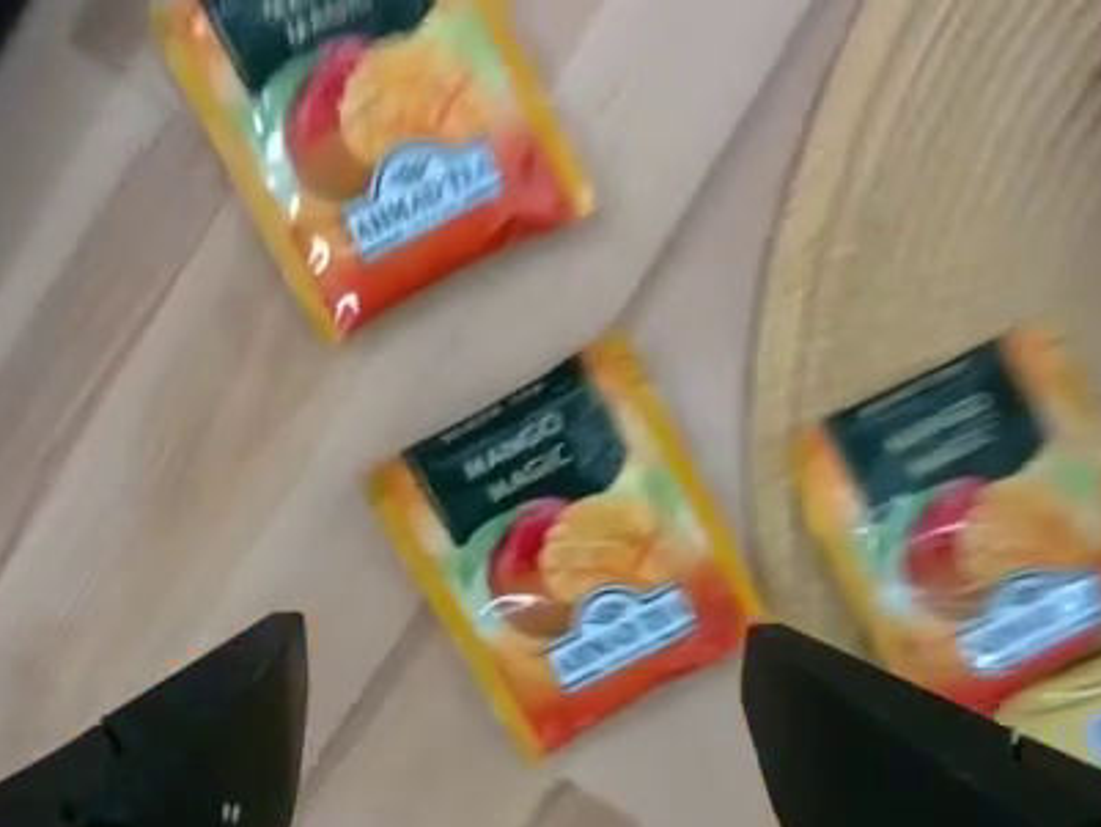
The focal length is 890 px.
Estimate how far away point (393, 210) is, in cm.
18.2
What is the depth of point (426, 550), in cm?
19.5
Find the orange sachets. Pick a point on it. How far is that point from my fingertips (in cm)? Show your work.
Where the fingertips would meet: at (539, 658), depth ~ 11.0 cm
Orange sachets: at (564, 537), depth ~ 19.3 cm
Forward = object depth - fingertip depth = 19.3 - 11.0 = 8.3 cm
Right of the fingertips ~ 1.3 cm
Down from the fingertips ~ -1.2 cm
Straight-line distance = sqrt(forward**2 + right**2 + down**2) = sqrt(8.3**2 + 1.3**2 + (-1.2)**2) = 8.5 cm
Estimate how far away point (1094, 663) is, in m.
0.20
